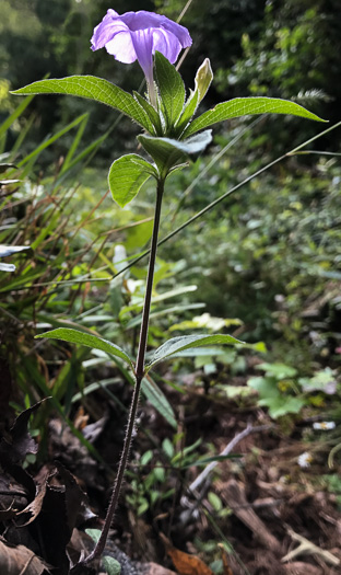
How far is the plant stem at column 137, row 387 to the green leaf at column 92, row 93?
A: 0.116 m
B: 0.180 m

A

